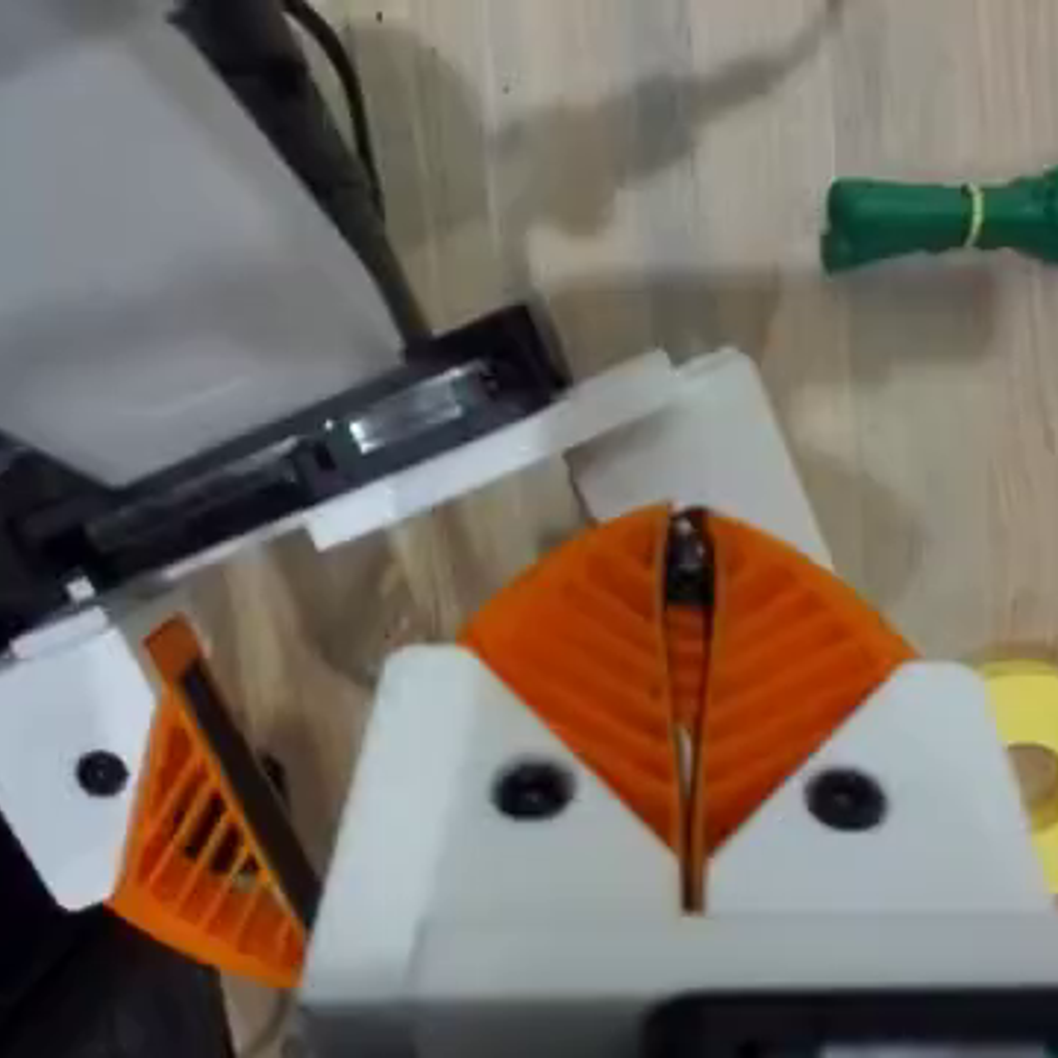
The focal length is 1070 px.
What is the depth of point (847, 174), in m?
0.365
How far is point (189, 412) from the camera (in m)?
0.175
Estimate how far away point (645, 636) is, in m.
0.170
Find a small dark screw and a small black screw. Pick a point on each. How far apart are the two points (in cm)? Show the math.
Small dark screw: at (98, 765), depth ≈ 21.8 cm
Small black screw: at (841, 792), depth ≈ 14.4 cm
Difference across the image ≈ 13.9 cm
Depth difference = 21.8 - 14.4 = 7.4 cm
Straight-line distance = sqrt(difference across the image^2 + depth difference^2) = sqrt(13.9^2 + 7.4^2) = 15.7 cm
